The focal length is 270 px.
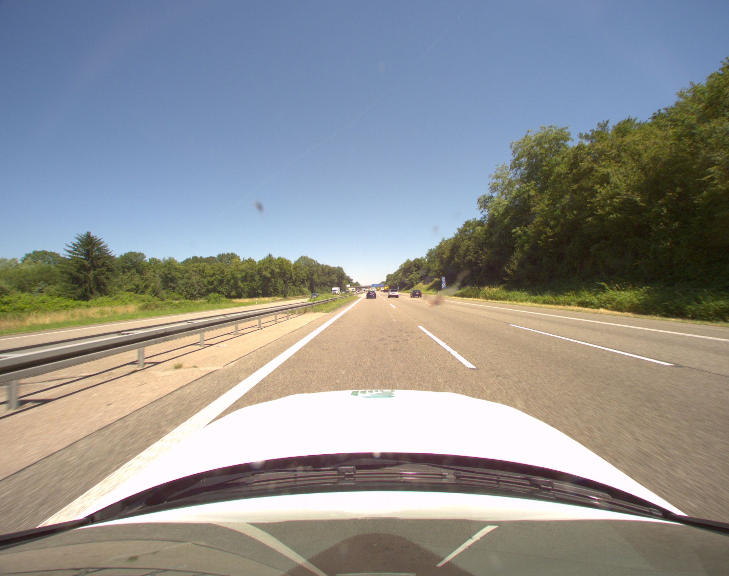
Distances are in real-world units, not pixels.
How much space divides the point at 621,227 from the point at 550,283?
8661 mm

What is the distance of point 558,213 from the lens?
92.0 feet

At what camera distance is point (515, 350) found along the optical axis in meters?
6.52

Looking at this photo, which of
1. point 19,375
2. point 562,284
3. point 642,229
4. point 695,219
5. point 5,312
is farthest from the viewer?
point 5,312

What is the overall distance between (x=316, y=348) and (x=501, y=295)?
29.1 meters

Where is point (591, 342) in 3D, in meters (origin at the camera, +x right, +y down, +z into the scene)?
(5.96, 1.48, 7.32)

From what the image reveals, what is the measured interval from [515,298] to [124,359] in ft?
99.2

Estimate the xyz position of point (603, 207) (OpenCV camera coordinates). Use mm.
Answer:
(17071, -5628, 19868)

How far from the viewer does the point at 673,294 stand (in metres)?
14.3

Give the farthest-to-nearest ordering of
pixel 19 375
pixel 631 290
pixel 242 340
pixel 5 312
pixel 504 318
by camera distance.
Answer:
pixel 5 312, pixel 631 290, pixel 504 318, pixel 242 340, pixel 19 375

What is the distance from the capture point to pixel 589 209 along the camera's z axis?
21.9 metres

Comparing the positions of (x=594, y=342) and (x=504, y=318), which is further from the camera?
(x=504, y=318)

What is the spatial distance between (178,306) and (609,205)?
191 feet

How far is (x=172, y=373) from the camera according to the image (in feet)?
17.2

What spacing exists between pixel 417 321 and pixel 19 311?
56313 millimetres

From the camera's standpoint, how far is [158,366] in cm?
577

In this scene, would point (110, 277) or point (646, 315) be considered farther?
point (110, 277)

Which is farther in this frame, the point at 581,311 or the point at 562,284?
the point at 562,284

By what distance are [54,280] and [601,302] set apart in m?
91.1

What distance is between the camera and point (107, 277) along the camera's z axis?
5971cm

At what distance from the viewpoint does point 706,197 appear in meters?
13.8

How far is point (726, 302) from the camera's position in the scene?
11846 millimetres

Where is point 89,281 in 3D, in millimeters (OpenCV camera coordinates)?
(-56848, -903, 55417)
